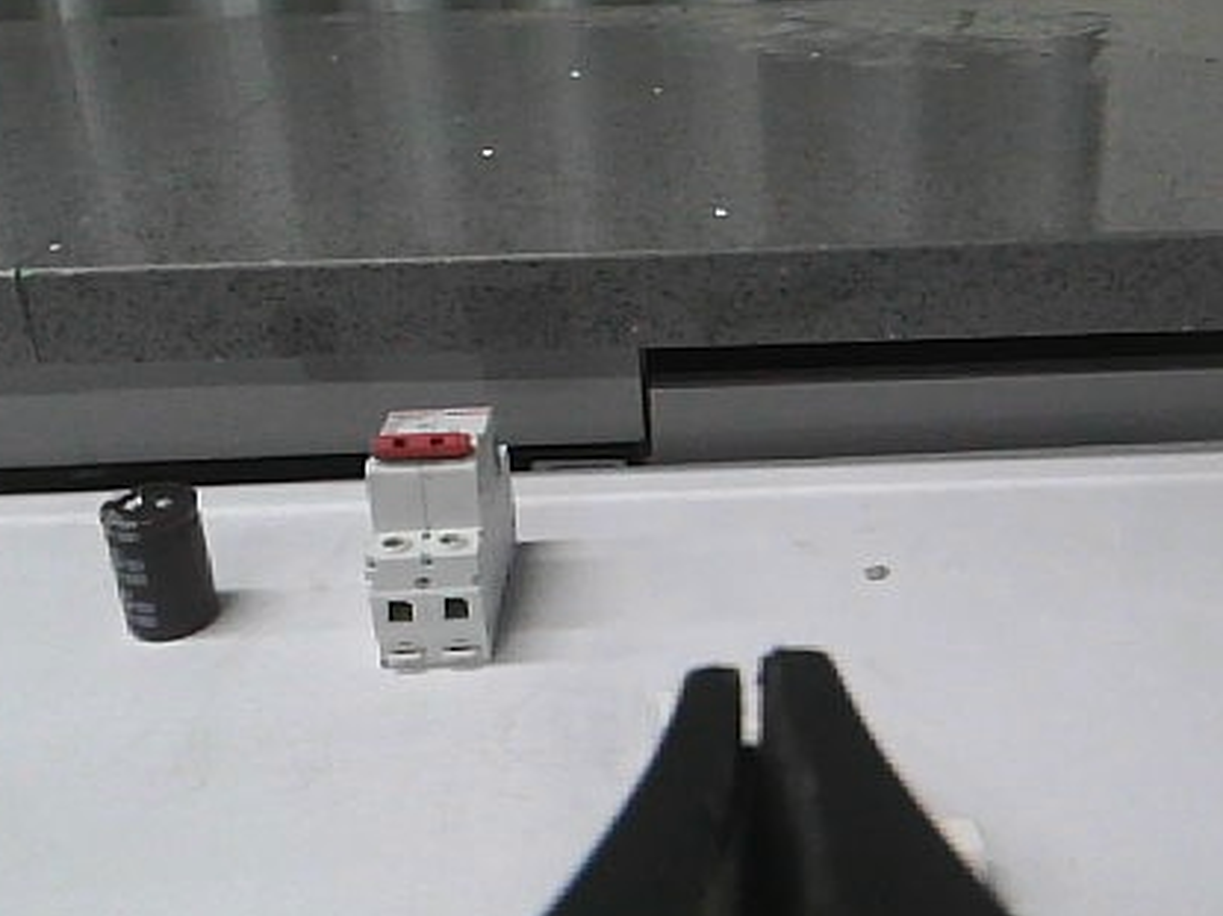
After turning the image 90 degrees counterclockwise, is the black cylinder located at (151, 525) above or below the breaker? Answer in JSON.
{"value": "below"}
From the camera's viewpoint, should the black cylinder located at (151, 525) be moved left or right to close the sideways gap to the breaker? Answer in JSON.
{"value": "right"}
